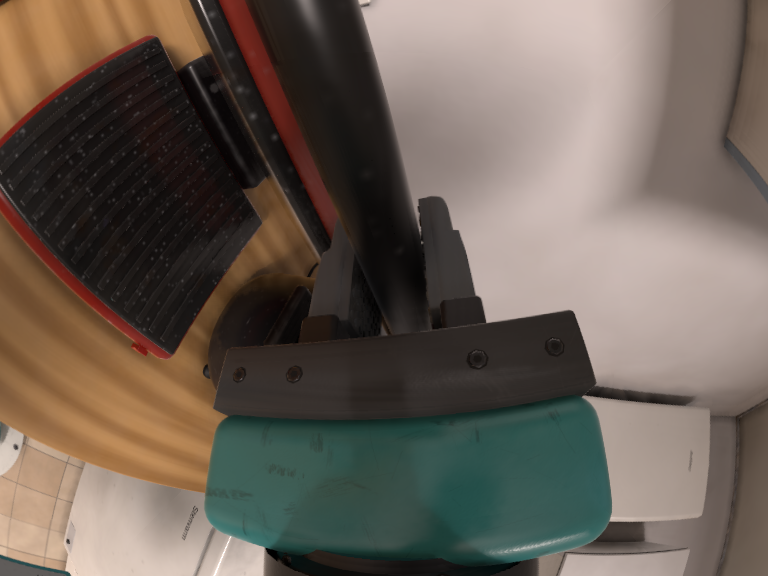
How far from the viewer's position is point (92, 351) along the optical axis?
0.685 ft

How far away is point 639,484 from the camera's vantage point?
0.53 m

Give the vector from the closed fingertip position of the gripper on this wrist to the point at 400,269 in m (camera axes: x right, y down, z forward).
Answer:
(-0.001, 0.016, -0.038)

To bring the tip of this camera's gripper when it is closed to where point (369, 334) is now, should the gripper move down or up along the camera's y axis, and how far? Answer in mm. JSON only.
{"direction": "down", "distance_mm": 38}

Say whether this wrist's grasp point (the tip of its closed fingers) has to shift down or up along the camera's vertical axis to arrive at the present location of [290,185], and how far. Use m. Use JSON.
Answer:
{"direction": "up", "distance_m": 0.026}

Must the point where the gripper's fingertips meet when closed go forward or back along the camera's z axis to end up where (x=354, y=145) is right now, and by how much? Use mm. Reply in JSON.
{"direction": "back", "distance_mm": 70}

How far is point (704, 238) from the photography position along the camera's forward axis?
0.978 ft

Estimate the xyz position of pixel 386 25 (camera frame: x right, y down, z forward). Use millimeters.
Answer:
(3, -337, 282)

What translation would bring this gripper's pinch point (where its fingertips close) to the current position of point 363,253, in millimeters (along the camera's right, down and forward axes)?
(-12, 12, -42)

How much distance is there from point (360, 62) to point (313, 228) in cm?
11.0

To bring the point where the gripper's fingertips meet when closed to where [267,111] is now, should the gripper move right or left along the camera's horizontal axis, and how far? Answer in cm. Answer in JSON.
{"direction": "left", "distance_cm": 5.5}

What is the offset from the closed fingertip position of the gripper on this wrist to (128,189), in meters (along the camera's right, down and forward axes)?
(-0.240, -0.068, 0.065)

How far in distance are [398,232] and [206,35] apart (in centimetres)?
10.8

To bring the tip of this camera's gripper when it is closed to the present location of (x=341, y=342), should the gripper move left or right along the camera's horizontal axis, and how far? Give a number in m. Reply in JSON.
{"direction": "left", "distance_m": 0.017}

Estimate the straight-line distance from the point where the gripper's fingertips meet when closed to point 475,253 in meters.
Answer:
0.48

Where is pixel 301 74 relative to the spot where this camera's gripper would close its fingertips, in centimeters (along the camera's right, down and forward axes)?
(-2.2, -1.9, -8.3)

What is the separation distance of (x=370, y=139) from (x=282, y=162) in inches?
3.11

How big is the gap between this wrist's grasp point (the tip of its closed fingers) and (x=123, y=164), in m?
0.26

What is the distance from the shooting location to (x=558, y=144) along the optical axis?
0.33m

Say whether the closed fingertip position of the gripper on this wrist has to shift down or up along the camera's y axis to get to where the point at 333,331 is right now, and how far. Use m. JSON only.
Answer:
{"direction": "down", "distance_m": 0.034}
